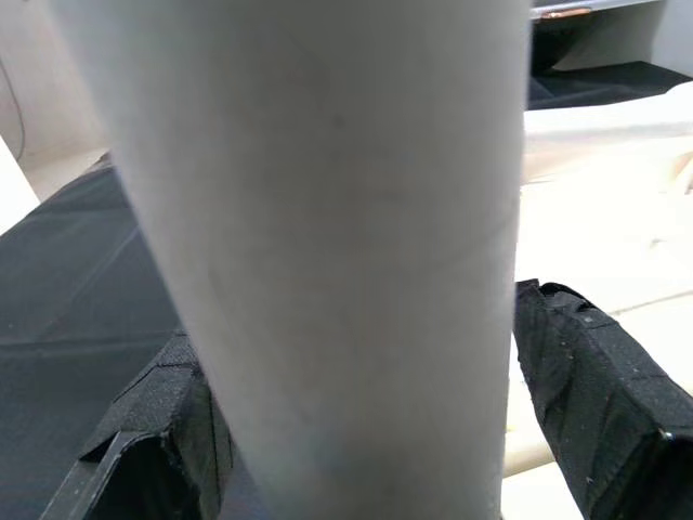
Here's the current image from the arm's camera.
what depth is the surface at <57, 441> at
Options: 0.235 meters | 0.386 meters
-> 0.235 meters
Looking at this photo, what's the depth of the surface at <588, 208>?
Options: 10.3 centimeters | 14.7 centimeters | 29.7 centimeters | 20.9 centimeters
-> 29.7 centimeters
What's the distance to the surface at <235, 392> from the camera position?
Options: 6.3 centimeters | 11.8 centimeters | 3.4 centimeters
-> 6.3 centimeters
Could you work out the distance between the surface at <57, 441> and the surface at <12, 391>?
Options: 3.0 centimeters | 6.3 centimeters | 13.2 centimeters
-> 6.3 centimeters
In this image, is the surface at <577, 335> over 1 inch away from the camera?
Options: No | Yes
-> Yes
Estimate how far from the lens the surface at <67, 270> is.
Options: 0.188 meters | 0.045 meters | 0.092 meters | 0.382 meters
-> 0.382 meters
